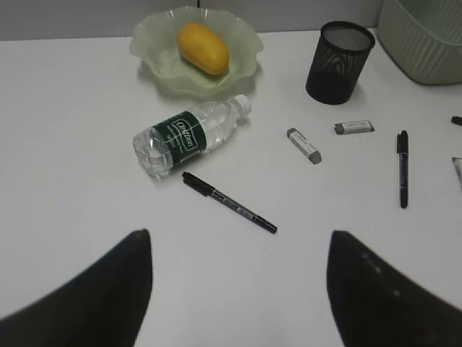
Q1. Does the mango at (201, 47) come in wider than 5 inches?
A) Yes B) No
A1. B

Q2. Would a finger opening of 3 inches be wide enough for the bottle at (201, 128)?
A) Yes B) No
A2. A

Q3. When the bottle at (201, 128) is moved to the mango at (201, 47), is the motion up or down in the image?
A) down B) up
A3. B

